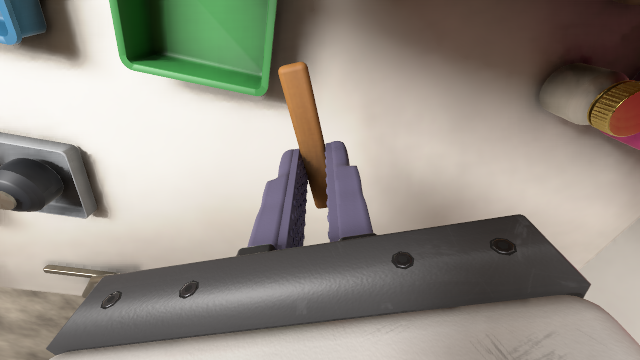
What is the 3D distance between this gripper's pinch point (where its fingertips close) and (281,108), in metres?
0.12

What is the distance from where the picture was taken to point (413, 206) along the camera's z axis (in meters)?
0.33

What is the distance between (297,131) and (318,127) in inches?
0.43

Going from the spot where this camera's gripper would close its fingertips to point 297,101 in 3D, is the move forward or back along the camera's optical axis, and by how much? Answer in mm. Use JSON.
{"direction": "back", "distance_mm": 25}

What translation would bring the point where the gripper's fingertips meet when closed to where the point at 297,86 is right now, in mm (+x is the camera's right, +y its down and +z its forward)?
(-8, -32, -28)

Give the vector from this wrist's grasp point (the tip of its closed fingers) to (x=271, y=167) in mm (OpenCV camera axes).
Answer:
(-51, -3, 141)

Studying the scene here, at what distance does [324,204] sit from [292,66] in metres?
0.08

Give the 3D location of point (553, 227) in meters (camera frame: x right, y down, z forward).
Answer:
(0.304, 0.062, 0.346)

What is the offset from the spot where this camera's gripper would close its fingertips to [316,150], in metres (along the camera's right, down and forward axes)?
(0.000, -0.005, -0.010)

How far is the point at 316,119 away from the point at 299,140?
14 millimetres

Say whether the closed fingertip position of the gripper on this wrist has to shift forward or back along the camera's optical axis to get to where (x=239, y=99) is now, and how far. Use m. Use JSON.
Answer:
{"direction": "forward", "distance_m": 0.100}

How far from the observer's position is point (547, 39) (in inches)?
8.90

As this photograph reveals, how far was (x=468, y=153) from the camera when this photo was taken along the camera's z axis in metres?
0.29

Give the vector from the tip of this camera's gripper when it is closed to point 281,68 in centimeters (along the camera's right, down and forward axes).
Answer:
(-1.5, -4.0, -3.1)

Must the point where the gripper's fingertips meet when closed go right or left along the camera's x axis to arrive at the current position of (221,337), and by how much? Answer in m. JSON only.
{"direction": "left", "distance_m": 0.017}

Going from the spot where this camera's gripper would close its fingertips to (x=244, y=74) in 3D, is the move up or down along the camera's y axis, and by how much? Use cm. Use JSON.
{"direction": "up", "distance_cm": 8.2}

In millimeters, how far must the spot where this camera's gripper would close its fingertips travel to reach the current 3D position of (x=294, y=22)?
136

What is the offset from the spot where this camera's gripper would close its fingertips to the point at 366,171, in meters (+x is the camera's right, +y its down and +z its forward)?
(0.054, 0.002, 0.145)

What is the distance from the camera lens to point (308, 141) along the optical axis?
5.48 inches

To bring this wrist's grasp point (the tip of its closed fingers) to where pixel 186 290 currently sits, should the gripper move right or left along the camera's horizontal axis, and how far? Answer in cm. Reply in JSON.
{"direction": "left", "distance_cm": 3.0}
